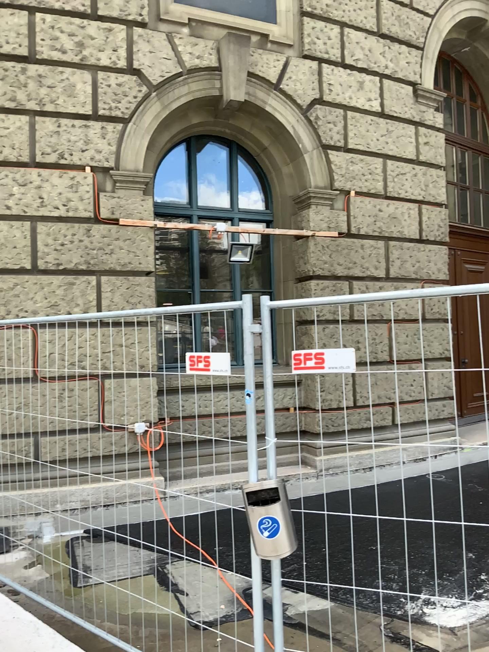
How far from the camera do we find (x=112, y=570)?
417cm

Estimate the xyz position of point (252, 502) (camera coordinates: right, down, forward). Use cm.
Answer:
(3, 71, 217)

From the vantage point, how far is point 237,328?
7.80ft

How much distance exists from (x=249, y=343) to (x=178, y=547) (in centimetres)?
264

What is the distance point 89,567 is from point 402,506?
2.94 meters

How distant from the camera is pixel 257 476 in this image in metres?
2.32

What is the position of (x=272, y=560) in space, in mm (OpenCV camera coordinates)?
(111, 973, 2238)

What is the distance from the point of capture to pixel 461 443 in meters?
2.09

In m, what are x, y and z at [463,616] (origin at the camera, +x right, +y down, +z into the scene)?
(1.17, 1.57, 2.92)

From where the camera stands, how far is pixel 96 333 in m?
3.23

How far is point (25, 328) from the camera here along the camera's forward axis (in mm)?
3475

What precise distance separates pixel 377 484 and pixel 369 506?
0.12 meters

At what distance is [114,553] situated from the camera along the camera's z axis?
13.8ft

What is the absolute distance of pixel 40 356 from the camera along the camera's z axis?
3439mm

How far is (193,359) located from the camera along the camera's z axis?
255cm

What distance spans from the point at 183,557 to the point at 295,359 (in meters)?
2.61
